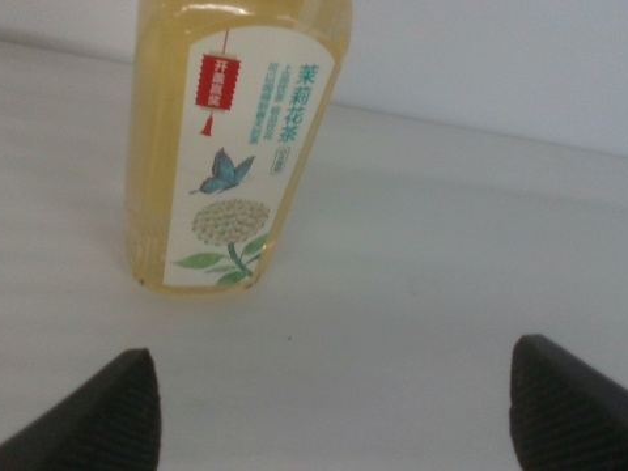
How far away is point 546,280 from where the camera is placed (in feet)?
1.15

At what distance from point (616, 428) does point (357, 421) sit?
176mm

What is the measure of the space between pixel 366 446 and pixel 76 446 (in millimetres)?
177

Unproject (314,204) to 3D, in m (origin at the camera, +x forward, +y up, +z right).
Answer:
(0.335, 0.017, 0.000)

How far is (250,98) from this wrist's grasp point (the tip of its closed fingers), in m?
0.10

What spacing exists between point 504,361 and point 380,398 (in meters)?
0.08

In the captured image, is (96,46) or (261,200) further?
(96,46)

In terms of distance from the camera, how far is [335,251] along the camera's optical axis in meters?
0.32

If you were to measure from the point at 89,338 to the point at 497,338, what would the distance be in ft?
0.65

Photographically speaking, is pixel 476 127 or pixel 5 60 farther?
pixel 476 127

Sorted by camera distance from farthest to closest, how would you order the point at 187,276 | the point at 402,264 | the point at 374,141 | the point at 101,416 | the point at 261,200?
the point at 374,141 > the point at 402,264 > the point at 187,276 > the point at 261,200 > the point at 101,416

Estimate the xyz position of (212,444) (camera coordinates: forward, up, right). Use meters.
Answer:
(0.225, -0.079, -0.038)

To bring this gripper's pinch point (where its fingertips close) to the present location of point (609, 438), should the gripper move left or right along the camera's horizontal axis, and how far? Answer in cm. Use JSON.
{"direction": "right", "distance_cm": 3.6}

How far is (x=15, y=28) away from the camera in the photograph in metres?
0.33

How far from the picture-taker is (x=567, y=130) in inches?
17.17

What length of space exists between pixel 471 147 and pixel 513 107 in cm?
4.0

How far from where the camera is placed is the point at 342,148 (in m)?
0.37

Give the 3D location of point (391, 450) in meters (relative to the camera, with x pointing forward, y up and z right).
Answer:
(0.244, -0.089, 0.032)

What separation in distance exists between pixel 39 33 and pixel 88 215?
0.414 feet

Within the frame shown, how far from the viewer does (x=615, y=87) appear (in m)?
0.41

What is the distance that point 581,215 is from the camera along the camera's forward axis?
1.330 ft

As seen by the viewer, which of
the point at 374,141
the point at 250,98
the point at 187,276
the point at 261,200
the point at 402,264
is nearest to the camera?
the point at 250,98

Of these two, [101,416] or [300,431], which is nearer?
[101,416]

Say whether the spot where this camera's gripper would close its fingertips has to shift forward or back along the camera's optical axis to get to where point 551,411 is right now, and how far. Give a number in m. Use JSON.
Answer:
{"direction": "back", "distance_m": 0.019}

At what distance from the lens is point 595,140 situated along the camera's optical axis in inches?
17.66

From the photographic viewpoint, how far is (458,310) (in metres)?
0.31

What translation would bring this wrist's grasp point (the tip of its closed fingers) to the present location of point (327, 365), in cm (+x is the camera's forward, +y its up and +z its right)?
(14.5, -2.7, 0.1)
